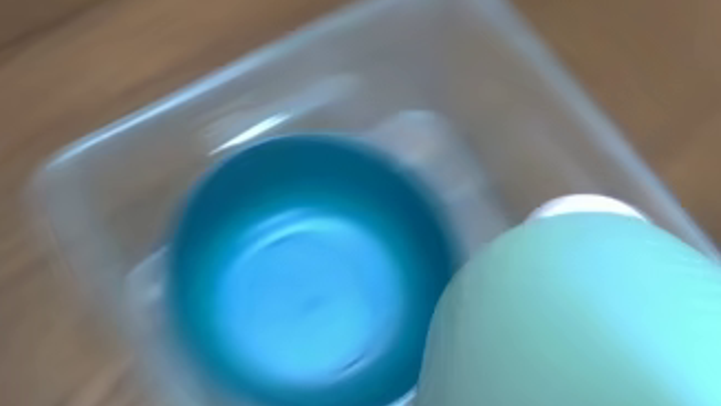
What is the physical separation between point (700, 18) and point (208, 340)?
0.489m

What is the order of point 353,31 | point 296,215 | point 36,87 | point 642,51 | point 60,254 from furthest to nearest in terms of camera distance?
point 642,51, point 36,87, point 60,254, point 296,215, point 353,31

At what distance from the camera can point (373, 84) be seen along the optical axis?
481 mm

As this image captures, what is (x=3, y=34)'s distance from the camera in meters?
0.551

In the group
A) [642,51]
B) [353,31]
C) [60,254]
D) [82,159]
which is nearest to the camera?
[82,159]

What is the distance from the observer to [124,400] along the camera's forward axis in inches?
17.75

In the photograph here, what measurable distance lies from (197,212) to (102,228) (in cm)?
5.1

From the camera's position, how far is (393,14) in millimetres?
435

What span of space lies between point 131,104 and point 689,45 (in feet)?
1.481

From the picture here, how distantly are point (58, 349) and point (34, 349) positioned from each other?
0.049 feet

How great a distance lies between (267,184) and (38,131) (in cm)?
20.3

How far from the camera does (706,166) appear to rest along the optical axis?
0.545 m

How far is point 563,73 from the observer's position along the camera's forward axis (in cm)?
57.6

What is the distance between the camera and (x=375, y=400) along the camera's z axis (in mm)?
398

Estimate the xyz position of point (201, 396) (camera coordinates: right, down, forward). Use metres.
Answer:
(-0.079, 0.096, 0.356)

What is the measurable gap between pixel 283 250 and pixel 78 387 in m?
0.155

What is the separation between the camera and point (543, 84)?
1.872ft

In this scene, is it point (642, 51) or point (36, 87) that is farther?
point (642, 51)

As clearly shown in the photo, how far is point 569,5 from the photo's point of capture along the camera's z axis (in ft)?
1.990

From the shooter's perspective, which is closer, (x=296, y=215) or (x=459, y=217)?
(x=296, y=215)

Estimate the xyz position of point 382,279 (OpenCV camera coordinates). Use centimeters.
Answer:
(1.5, 4.9, 45.8)

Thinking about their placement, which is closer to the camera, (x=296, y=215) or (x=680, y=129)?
(x=296, y=215)

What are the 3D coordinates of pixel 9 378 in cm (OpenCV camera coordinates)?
(-22.0, 11.1, 45.4)
